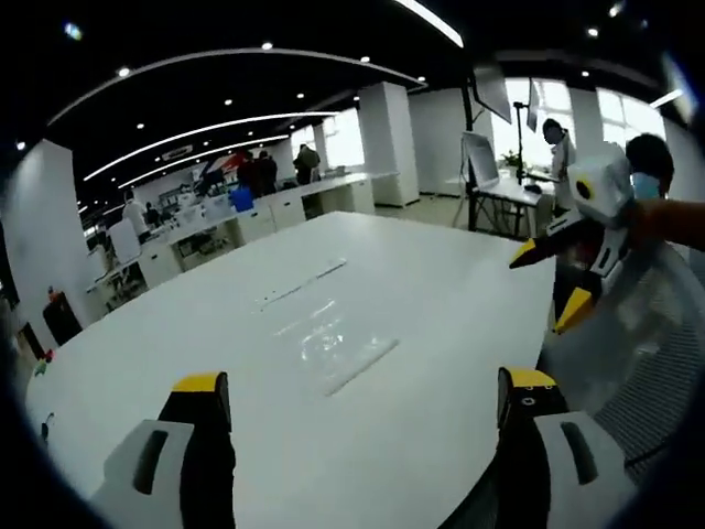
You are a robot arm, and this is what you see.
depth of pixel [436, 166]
462.7 centimetres
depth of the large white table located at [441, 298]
49.5 centimetres
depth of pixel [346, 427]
26.3 centimetres
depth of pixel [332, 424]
26.8 centimetres
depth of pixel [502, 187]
85.2 centimetres
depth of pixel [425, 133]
443.8 centimetres
